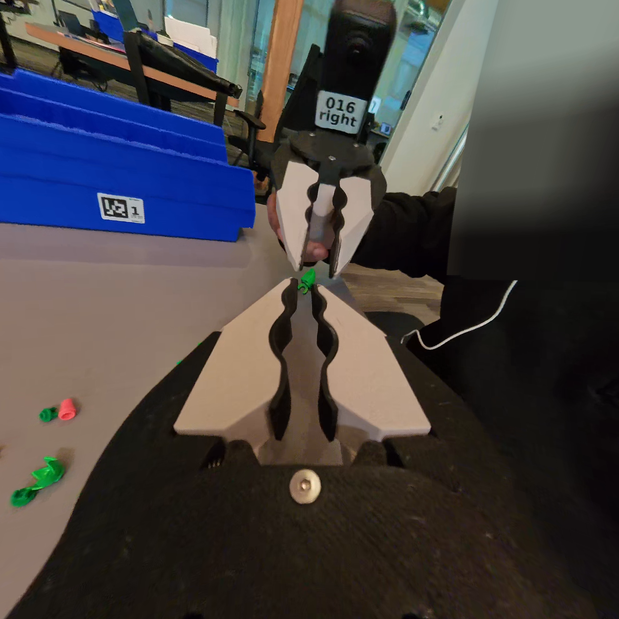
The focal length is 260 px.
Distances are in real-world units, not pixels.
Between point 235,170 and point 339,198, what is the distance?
0.17 m

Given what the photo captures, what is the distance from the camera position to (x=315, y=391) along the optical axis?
8.97 inches

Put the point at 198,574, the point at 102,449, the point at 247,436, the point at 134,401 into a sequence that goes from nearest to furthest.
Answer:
1. the point at 198,574
2. the point at 247,436
3. the point at 102,449
4. the point at 134,401

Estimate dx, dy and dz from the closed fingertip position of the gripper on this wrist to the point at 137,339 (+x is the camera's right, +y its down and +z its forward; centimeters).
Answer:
(-14.0, 3.9, 5.9)

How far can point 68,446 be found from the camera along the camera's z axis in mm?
149

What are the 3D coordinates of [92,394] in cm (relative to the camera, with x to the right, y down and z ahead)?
(-14.4, 5.6, 17.2)

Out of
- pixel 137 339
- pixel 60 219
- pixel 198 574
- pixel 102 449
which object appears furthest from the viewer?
pixel 60 219

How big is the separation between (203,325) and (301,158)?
168 mm

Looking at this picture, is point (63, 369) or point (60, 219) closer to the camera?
point (63, 369)

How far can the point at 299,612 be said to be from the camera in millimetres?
37

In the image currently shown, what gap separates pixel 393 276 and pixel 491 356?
2.09 meters

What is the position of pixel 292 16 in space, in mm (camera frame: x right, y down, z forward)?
(-121, -2128, 1889)

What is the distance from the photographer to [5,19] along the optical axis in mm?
3307

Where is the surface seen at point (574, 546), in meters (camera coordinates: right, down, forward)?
(0.157, 0.140, 0.154)

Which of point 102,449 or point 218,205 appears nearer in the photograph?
point 102,449

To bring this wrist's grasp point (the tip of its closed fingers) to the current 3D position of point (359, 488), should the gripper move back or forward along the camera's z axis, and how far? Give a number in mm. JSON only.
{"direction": "back", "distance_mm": 103}

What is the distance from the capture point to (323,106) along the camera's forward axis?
0.704 feet

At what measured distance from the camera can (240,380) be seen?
0.252 feet

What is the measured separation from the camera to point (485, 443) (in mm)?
62

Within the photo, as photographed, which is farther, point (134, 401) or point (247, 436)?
point (134, 401)

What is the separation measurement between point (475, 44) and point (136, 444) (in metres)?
3.45

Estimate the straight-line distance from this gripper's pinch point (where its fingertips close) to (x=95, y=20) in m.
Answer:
2.36

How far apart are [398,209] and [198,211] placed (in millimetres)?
266

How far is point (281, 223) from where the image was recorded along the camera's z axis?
0.559 feet

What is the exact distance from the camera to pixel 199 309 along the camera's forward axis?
0.26 m

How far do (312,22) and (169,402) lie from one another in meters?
6.45

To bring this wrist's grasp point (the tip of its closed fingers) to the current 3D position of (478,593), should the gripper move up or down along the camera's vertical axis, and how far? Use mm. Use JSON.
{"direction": "down", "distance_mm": 56}
